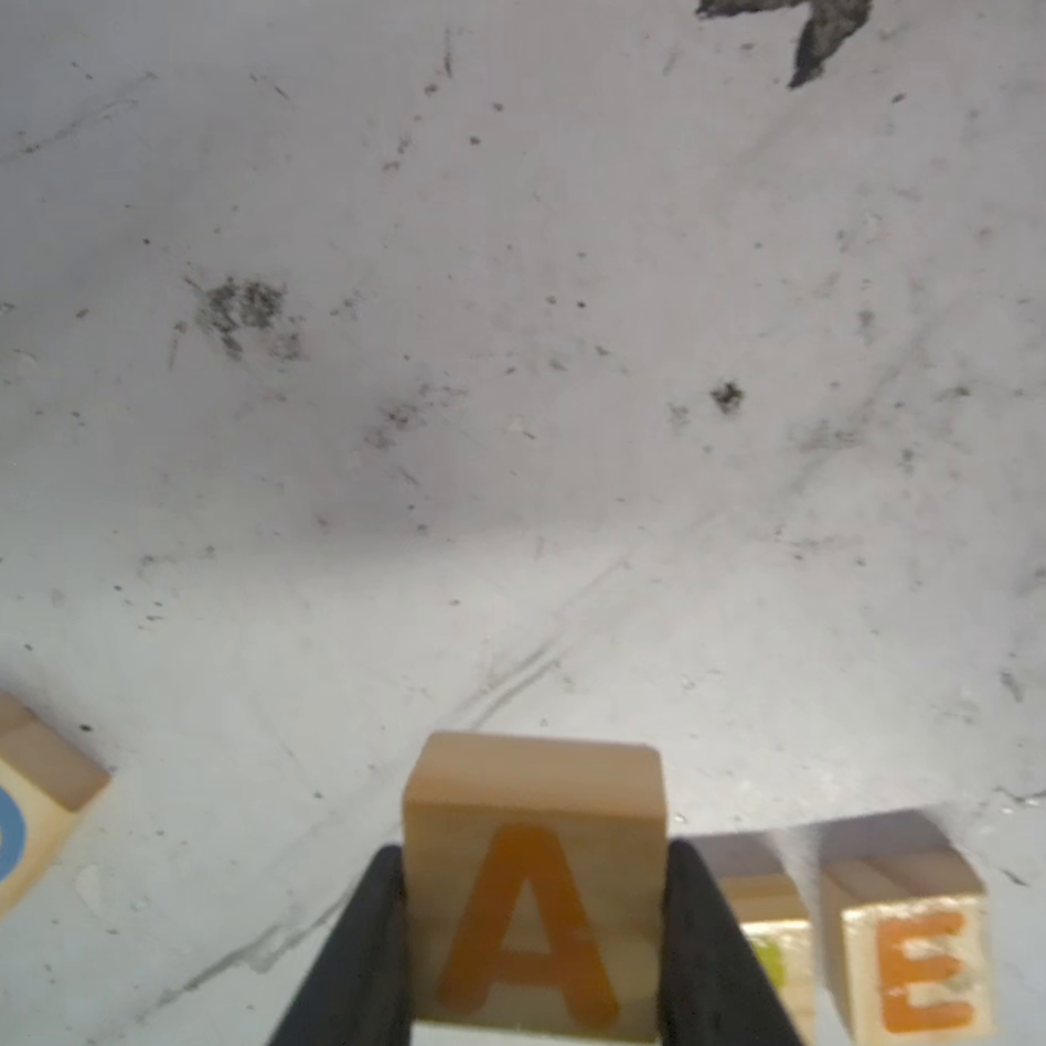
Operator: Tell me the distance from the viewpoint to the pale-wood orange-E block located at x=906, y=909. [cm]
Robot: 14.7 cm
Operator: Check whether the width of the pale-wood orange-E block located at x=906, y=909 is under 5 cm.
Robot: yes
